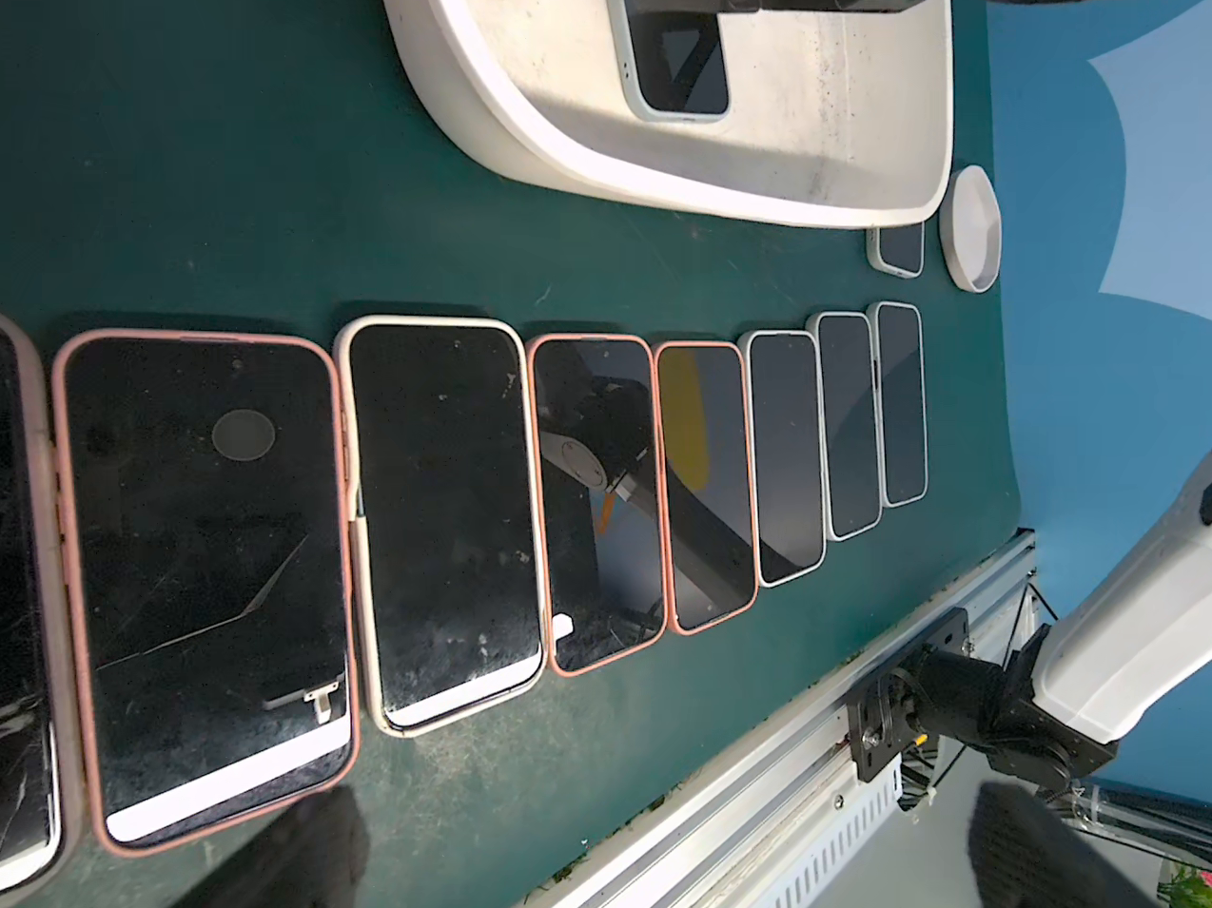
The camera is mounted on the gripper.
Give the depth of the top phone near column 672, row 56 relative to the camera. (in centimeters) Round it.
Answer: 33cm.
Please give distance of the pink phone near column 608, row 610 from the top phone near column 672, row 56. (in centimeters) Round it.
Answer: About 27cm, straight-line.
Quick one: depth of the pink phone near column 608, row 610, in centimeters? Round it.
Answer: About 31cm.
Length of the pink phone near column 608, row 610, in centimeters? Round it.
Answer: Around 15cm long.
